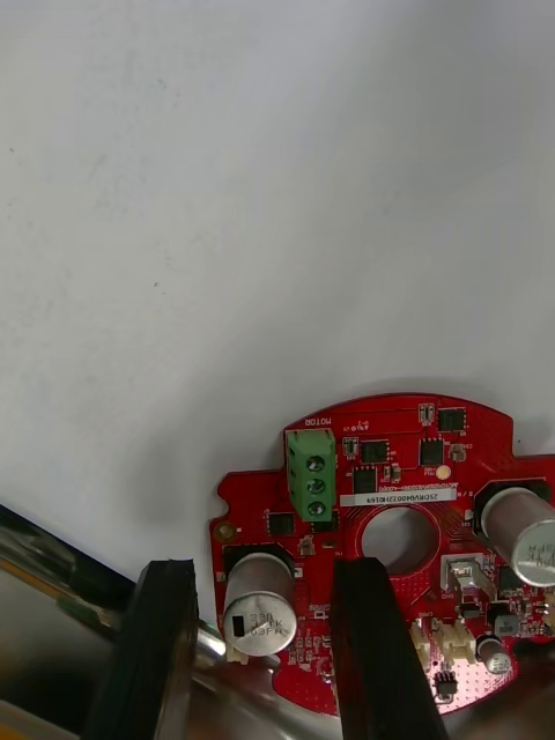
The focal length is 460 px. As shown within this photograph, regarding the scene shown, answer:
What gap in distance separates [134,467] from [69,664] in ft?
0.17

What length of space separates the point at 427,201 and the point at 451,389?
1.70 inches

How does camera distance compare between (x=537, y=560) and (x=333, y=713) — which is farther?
(x=333, y=713)

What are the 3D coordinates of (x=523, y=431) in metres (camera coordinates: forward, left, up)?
(0.112, -0.064, -0.018)

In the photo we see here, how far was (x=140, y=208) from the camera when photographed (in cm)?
9.0

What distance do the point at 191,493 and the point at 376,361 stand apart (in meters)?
0.05

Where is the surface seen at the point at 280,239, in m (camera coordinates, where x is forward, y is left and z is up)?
(0.094, -0.003, 0.025)

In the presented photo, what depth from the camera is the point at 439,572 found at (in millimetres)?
112

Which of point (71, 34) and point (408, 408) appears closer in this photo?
point (71, 34)

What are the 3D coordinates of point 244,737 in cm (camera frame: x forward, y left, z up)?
(12.2, 0.6, -10.3)

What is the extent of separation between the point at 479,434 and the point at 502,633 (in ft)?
0.17

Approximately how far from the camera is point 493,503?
107 mm

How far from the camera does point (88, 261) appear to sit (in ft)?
0.30

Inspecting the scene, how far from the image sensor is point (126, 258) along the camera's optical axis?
9.3cm

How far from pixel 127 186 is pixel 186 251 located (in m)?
0.02

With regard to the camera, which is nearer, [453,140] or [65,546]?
[453,140]

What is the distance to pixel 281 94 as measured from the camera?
0.09 meters

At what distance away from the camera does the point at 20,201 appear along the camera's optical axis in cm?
8.8

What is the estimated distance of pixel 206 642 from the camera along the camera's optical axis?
0.12 meters

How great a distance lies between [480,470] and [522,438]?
1.4 cm

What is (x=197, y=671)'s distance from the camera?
4.73 inches
